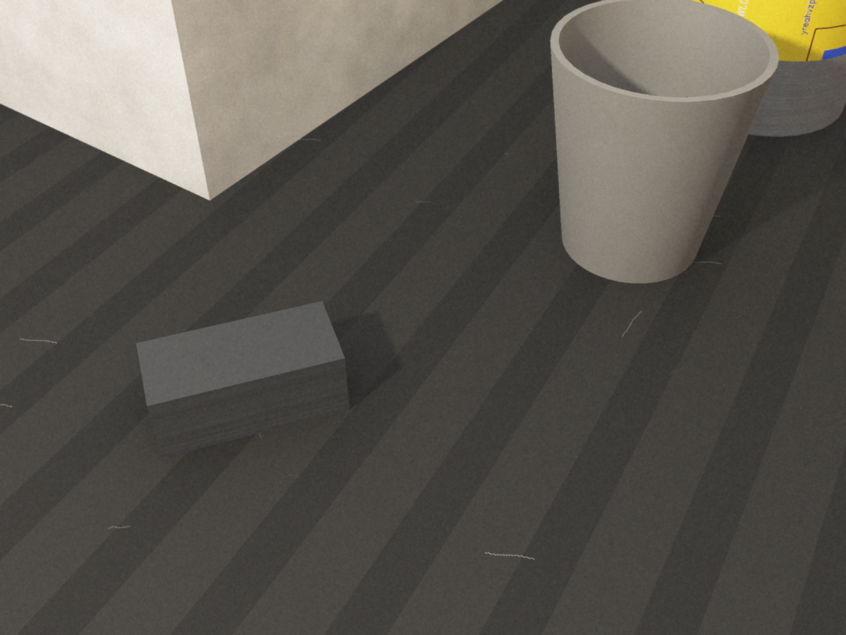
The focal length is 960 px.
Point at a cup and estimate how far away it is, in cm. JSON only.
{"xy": [646, 145], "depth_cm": 33.4}
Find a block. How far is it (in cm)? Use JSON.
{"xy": [242, 377], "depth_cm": 31.5}
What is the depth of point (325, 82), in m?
0.469
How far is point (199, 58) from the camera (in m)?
0.393
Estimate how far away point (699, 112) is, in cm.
32.2
